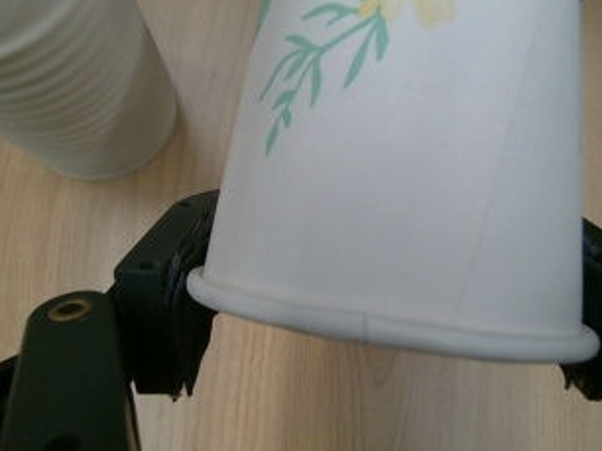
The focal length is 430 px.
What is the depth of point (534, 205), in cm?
6.4
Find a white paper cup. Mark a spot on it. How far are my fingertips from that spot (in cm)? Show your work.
Where the fingertips would meet: pixel (358, 222), depth: about 11.2 cm
White paper cup: pixel (398, 239), depth: about 6.1 cm
Forward = object depth - fingertip depth = 6.1 - 11.2 = -5.1 cm
Right of the fingertips: about 0.1 cm
Down from the fingertips: about 0.2 cm
Straight-line distance = sqrt(forward^2 + right^2 + down^2) = sqrt((-5.1)^2 + 0.1^2 + 0.2^2) = 5.1 cm
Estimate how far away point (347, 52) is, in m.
0.06
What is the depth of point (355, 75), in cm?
6.4
